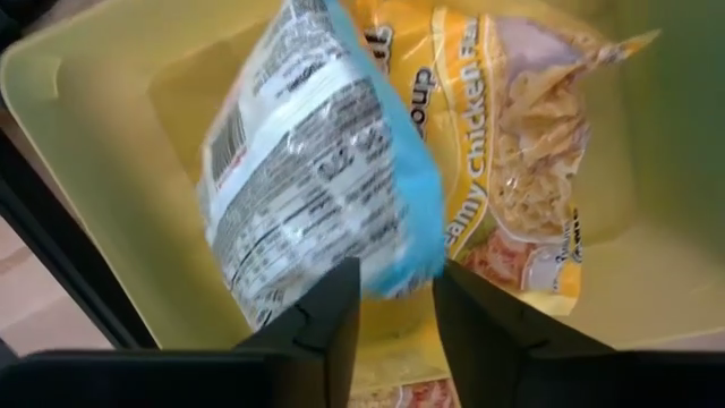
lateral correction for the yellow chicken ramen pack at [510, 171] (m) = 0.047 right
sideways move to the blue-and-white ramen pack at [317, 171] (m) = 0.024 left
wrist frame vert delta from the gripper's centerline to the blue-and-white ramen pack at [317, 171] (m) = 0.029 up
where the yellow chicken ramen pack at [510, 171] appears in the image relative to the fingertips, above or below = above
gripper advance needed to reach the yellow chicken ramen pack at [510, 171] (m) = 0.044
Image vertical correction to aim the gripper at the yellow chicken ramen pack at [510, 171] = up
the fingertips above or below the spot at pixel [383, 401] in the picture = above
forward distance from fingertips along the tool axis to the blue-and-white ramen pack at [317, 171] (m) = 0.006
